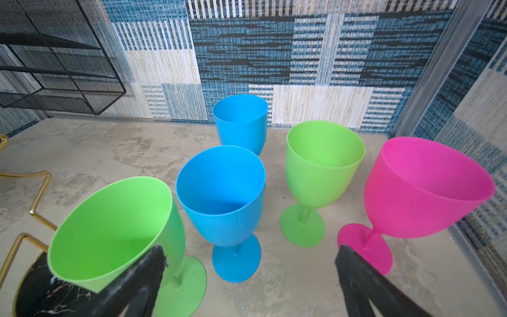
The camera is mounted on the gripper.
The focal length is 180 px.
What advance is still needed to bring the fingertips level with the blue cup near (240,112)? I need it in centimeters.
24.6
need to line the fingers up with the blue cup near (240,112), which way, left or right?
left
Homework: in the wrist camera image, how far above or below the gripper axis is the blue cup near (240,112)? I need it in centimeters.
up by 1.1
